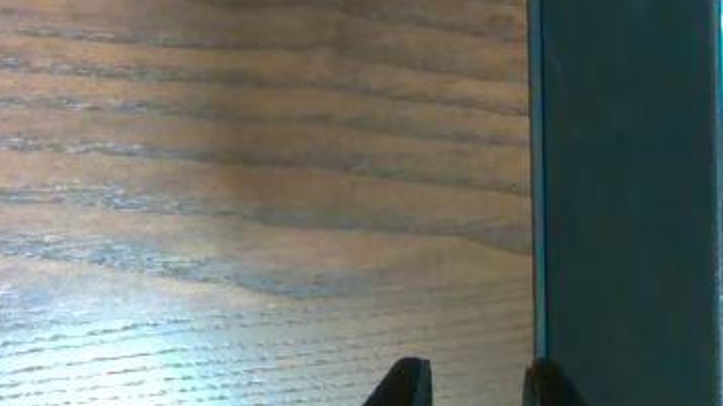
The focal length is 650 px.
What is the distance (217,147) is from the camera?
0.18 metres

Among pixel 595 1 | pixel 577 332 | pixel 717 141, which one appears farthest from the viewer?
pixel 577 332

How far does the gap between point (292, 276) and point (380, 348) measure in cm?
3.4

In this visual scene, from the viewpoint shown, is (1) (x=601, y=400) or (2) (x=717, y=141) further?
(1) (x=601, y=400)

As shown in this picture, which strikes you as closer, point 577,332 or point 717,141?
point 717,141

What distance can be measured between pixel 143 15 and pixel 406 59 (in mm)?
70

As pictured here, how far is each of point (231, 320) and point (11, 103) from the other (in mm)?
77

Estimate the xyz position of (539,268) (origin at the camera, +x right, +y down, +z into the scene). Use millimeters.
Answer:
(56, 21, 201)

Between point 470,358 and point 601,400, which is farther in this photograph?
point 470,358

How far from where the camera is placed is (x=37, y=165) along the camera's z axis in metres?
0.18

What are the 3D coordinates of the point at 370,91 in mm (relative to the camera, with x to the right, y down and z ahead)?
(3, -32, 189)

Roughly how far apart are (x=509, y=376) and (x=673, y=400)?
6.5cm

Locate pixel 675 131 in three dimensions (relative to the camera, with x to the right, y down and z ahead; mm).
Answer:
(70, -16, 137)

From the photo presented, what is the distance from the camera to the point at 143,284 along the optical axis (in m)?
0.18

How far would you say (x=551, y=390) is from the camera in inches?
3.11

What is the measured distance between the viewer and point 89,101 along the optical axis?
0.18 meters

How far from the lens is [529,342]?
205 millimetres

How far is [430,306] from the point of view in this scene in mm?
197

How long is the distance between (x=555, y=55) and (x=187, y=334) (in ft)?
0.42

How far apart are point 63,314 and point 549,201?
0.14 meters

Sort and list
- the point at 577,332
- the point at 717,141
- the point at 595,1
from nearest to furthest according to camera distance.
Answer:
the point at 717,141, the point at 595,1, the point at 577,332

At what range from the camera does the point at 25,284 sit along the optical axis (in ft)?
0.58

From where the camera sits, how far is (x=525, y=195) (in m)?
0.20
